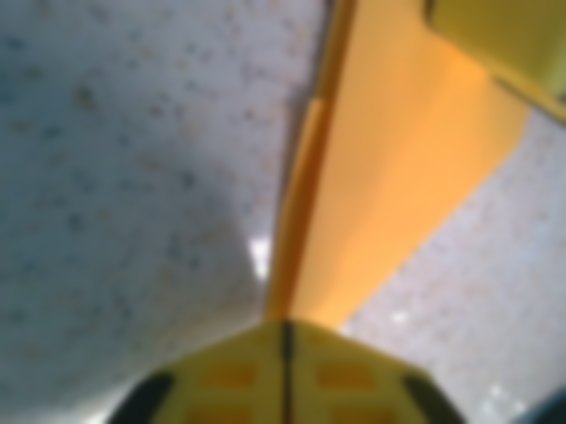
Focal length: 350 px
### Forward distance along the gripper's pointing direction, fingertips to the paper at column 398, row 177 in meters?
0.035 m.

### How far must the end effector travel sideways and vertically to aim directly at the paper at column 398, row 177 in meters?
0.035 m to the right and 0.033 m up.

